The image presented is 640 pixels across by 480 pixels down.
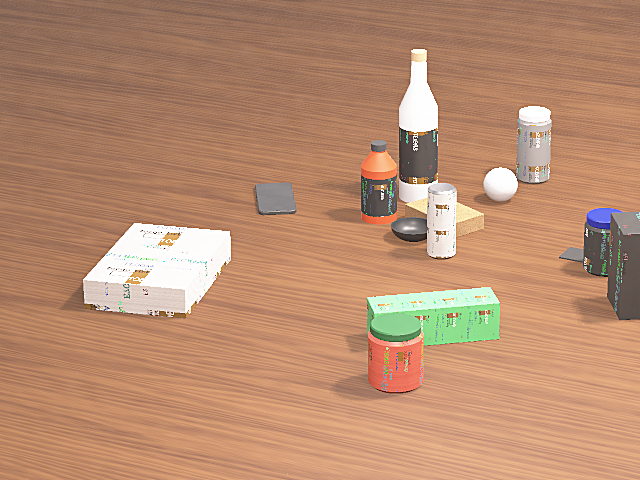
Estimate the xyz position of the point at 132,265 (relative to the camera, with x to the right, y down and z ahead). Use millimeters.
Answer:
(-332, 45, 3694)

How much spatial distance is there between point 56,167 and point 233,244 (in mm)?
572

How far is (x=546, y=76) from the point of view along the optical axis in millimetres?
4826

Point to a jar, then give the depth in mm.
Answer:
[533, 145], 4152 mm

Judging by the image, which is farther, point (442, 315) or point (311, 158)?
point (311, 158)

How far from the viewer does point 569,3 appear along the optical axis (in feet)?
17.641

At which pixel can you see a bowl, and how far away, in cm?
(410, 229), 396.2 cm

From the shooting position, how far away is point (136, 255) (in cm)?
373.6

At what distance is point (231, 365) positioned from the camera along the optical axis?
11.304 feet

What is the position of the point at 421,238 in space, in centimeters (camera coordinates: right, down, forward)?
(19.0, -0.3, 390.0)

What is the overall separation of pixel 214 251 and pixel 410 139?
52.3 centimetres

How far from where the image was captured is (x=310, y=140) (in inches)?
175.10

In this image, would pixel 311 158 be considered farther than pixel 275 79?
No

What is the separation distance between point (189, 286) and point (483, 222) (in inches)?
25.63

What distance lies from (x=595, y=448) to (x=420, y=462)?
26.9 cm

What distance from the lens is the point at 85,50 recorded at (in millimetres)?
5063

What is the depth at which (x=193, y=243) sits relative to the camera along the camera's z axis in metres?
3.783

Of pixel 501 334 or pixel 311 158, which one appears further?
pixel 311 158

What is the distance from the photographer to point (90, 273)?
144.25 inches
